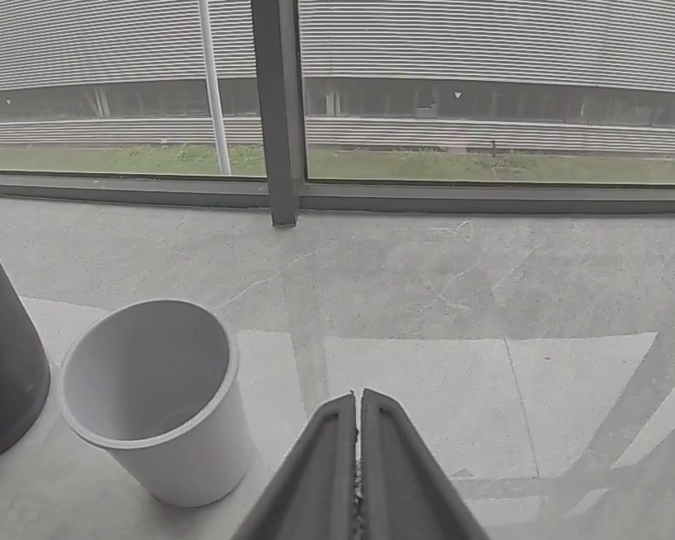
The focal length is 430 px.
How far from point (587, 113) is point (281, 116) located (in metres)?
0.816

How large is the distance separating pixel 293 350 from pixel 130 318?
328 mm

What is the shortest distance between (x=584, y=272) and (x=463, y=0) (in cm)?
71.0

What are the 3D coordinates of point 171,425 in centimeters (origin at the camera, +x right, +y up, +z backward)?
(-27.6, -26.8, -69.5)

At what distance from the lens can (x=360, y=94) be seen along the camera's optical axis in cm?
100.7

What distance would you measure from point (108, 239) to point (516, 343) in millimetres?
1036

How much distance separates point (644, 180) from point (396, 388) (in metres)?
1.015

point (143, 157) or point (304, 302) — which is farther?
point (143, 157)

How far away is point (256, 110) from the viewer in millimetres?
1085

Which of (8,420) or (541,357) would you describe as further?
(541,357)

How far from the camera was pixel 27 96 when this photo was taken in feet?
3.593

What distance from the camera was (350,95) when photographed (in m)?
1.011

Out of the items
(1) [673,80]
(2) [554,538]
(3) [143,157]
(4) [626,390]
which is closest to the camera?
(2) [554,538]

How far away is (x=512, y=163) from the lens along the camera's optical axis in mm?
1105

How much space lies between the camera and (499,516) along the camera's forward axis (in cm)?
57.3

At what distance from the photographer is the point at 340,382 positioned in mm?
772

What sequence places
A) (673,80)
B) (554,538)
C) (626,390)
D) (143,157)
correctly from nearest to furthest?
(554,538)
(626,390)
(673,80)
(143,157)

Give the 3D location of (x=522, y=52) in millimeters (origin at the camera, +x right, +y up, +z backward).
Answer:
(461, 519, -902)

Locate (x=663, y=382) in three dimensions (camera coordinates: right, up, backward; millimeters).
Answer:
(611, -243, -700)

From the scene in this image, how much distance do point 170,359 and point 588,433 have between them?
26.97 inches

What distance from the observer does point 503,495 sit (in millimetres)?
596

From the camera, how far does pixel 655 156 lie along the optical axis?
105.0 cm

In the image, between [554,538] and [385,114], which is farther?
[385,114]
